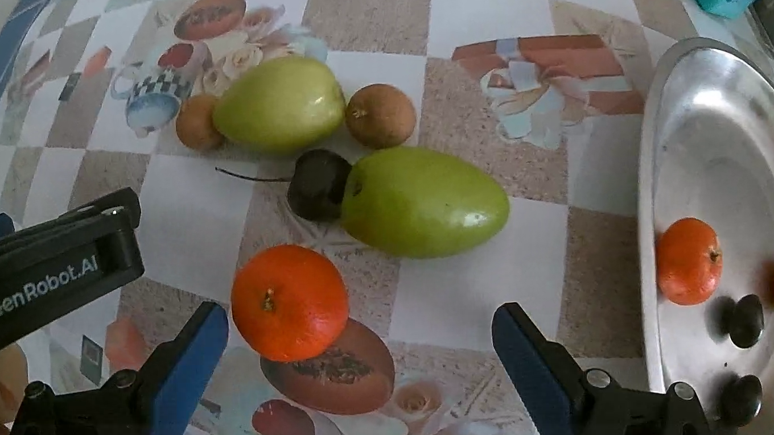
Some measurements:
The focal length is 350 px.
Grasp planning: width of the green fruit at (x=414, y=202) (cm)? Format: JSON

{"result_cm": 3.4}

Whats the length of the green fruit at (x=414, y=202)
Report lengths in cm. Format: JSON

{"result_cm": 5.4}

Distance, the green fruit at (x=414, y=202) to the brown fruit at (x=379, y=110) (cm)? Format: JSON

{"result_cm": 3.9}

